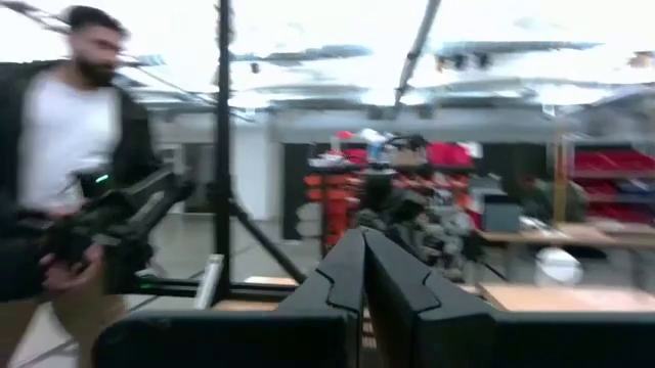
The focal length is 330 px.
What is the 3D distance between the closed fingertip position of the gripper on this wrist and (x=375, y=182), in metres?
0.519

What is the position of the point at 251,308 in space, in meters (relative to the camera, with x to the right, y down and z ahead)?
(-0.171, 0.267, 0.718)

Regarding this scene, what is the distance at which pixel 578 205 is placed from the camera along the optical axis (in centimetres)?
265.8

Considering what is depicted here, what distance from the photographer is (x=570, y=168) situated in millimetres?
3677

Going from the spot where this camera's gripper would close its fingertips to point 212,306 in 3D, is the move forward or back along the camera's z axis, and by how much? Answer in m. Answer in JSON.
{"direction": "forward", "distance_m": 0.627}

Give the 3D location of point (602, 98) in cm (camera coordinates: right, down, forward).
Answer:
(318.4, -101.8, 382.8)

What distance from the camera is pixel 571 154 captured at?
3.694 meters

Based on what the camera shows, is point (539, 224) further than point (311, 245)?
No

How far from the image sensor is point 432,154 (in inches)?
89.77

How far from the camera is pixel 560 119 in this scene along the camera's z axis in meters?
3.925

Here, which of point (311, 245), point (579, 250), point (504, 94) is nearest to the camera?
point (579, 250)

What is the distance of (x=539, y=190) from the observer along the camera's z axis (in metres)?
2.787

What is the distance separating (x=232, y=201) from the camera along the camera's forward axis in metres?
0.777

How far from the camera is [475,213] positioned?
2286 mm

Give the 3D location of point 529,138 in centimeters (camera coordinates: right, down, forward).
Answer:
(241.9, -57.2, 397.7)

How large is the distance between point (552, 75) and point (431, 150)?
8.966ft

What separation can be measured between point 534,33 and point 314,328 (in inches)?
172.71

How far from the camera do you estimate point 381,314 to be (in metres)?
0.081

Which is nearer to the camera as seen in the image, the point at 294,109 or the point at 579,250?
the point at 579,250

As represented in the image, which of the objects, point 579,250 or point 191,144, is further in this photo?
point 191,144

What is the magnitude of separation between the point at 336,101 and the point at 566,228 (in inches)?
118.66

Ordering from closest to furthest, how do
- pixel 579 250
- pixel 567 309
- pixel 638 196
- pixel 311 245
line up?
pixel 567 309 → pixel 579 250 → pixel 311 245 → pixel 638 196

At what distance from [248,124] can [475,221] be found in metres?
3.272

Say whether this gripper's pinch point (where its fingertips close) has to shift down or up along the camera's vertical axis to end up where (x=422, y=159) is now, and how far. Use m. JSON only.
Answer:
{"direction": "up", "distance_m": 0.196}

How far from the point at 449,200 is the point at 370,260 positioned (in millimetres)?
2325

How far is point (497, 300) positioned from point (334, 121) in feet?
13.764

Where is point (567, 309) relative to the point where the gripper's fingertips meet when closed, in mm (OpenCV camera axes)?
(246, 115, 244)
